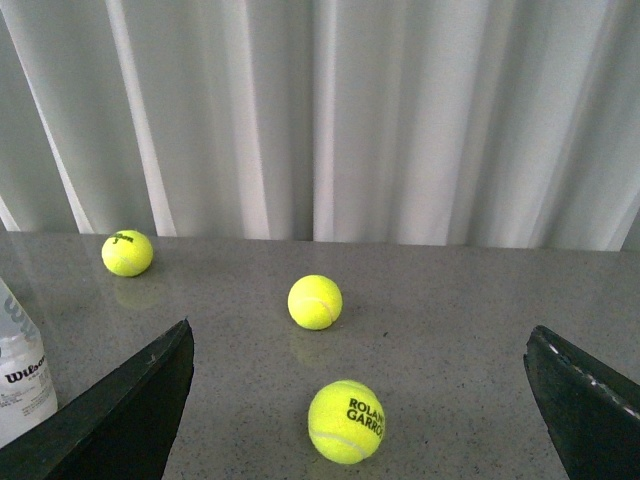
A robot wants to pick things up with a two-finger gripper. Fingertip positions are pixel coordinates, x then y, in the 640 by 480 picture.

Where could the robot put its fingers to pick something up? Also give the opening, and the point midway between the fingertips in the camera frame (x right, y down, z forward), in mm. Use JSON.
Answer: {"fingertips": [[98, 264], [157, 245]], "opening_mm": 87, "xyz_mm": [-286, 14, 592]}

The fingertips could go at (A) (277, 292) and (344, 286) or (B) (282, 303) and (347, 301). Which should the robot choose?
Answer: B

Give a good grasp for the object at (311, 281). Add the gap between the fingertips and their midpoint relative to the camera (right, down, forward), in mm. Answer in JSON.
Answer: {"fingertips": [[283, 300], [346, 307]], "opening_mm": 80, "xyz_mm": [-7, 74, 498]}

